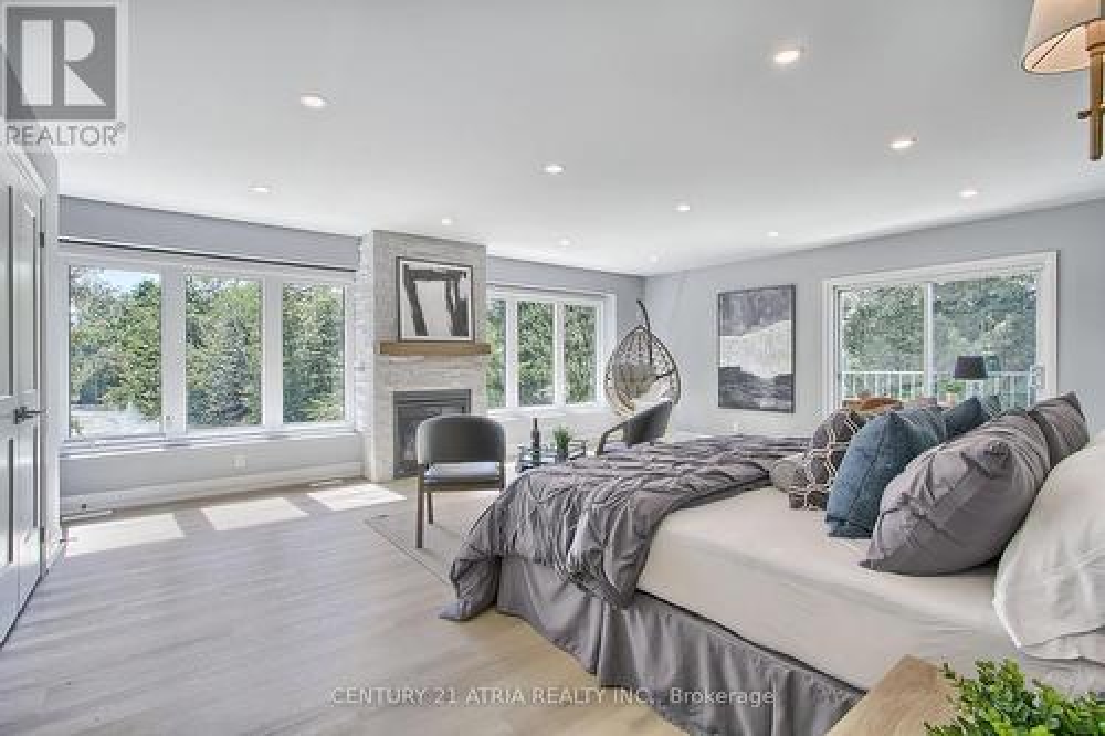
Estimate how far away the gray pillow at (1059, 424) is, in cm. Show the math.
Edge pixels: (1049, 397), (1073, 453)
Physical size ≈ 22.7 cm
Size in the image = √((1073 − 1049)² + (453 − 397)²) = 61 px
Focal length ≈ 550 px
Distance from the camera = focal length × physical size ÷ size in the image = 550 × 22.7 ÷ 61 = 204.7 cm
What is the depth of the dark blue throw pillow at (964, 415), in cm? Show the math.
Edge pixels: (945, 427), (989, 405)
Physical size ≈ 19.3 cm
Size in the image = √((989 − 945)² + (427 − 405)²) = 49 px
Distance from the camera = focal length × physical size ÷ size in the image = 550 × 19.3 ÷ 49 = 216.6 cm
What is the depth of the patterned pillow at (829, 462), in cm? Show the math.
Edge pixels: (849, 408), (801, 508)
Physical size ≈ 42.6 cm
Size in the image = √((849 − 801)² + (508 − 408)²) = 111 px
Distance from the camera = focal length × physical size ÷ size in the image = 550 × 42.6 ÷ 111 = 211.1 cm
